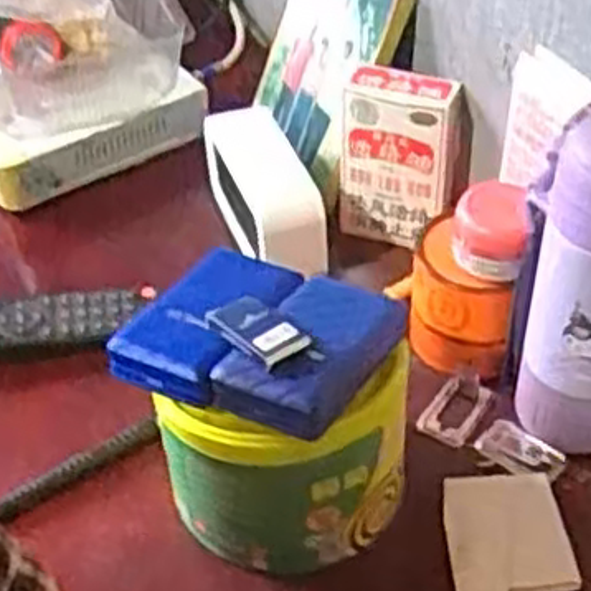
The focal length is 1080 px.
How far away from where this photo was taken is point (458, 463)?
65.3 cm

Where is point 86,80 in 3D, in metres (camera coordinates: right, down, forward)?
(-0.164, -0.169, 0.880)

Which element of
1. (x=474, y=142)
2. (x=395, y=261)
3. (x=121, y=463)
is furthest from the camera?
(x=395, y=261)

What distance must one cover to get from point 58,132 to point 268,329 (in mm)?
384

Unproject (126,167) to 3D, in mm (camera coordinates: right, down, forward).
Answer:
(-133, -100, 875)

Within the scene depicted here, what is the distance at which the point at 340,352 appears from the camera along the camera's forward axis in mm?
534

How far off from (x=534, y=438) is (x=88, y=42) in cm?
48.1

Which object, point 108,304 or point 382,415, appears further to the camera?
point 108,304

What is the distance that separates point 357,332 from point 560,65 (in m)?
0.209

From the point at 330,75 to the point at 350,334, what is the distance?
32.2 cm

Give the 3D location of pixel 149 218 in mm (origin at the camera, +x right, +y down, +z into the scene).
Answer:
(-117, -61, 883)

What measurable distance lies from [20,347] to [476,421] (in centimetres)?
30.1

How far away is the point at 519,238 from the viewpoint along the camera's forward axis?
61.7 cm

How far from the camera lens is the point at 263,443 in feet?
1.740

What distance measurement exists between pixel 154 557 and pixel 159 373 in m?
0.119

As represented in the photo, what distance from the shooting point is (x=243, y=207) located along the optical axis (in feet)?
2.534

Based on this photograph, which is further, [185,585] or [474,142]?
[474,142]

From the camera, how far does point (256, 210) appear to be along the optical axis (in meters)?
0.750

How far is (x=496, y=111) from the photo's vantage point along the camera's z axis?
0.698 metres

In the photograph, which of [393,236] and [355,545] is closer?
[355,545]

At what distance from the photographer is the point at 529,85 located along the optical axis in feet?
2.113

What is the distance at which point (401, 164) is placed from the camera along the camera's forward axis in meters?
0.752

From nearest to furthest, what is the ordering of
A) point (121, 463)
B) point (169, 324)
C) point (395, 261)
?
point (169, 324), point (121, 463), point (395, 261)
